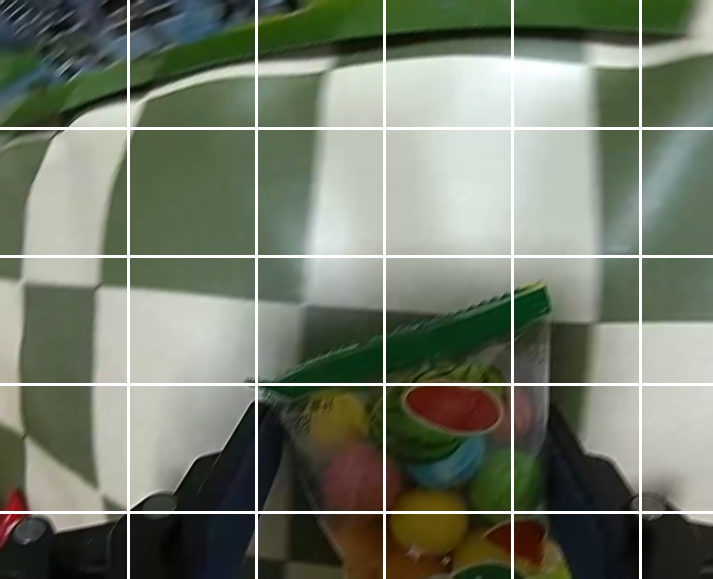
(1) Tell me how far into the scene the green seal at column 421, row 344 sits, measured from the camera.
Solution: 9.3 cm
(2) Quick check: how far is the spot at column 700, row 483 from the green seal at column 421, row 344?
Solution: 8.3 cm
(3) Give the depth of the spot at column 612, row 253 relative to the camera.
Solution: 10.7 cm
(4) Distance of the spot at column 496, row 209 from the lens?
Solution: 11.9 cm
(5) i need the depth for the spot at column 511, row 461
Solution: 8.8 cm
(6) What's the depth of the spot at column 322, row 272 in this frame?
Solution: 13.3 cm
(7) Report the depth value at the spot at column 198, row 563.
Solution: 6.6 cm
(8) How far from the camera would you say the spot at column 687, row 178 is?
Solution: 10.1 cm
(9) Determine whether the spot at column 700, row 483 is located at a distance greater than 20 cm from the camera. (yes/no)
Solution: no
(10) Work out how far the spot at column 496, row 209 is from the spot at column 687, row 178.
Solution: 5.4 cm
